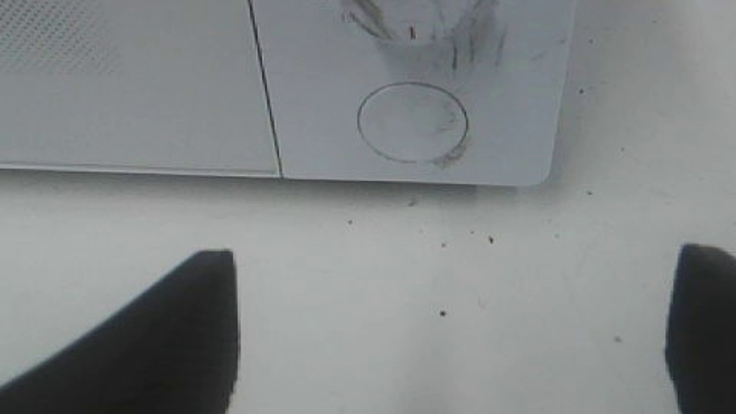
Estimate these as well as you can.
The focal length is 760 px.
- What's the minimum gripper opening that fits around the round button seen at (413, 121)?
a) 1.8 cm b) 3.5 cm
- b
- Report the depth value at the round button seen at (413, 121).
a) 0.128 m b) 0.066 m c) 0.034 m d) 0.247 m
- d
